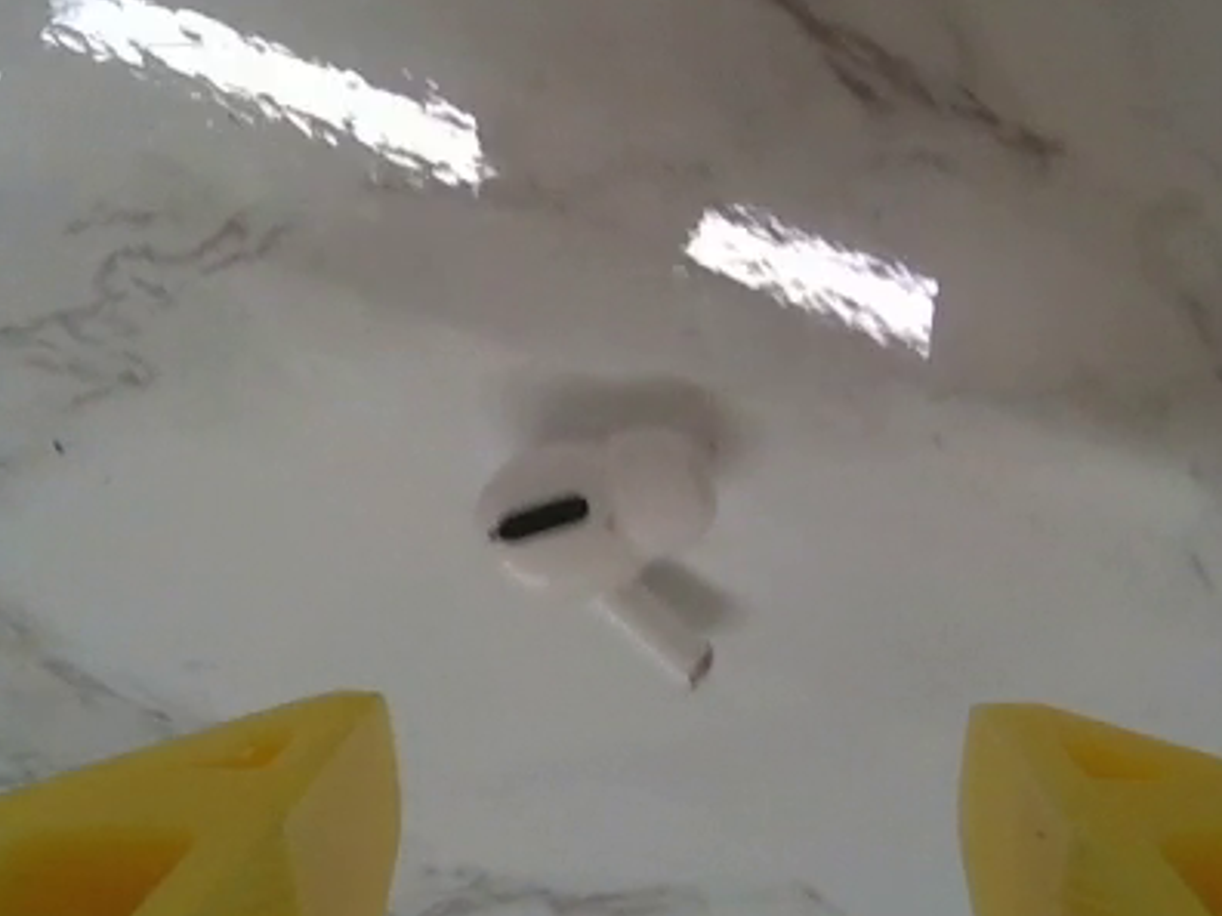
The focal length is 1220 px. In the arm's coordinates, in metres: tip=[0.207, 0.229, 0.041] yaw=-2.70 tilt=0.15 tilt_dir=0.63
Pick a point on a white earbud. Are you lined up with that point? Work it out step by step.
White earbud: pixel (597, 522)
Going straight down, the gripper lands at: (721, 528)
Offset right in the picture ≈ -0.010 m
Offset up in the picture ≈ 0.004 m
Picture right, in the arm's axes = (cos(yaw), sin(yaw)) = (cos(-2.70), sin(-2.70)) = (-0.904, -0.427)
Picture up, in the arm's axes = (-sin(yaw), cos(yaw)) = (0.427, -0.904)
Move = offset right · picture right + offset up · picture up = -0.010 · (-0.904, -0.427) + 0.004 · (0.427, -0.904) = (0.011, 0.001) m
Goal = tip + move = (0.207, 0.229) + (0.011, 0.001) = (0.218, 0.230) m
Length of the move = √(0.011² + 0.001²) = 0.011 m
Lined up (within 0.02 m)? 0.011 < 0.02, so yes
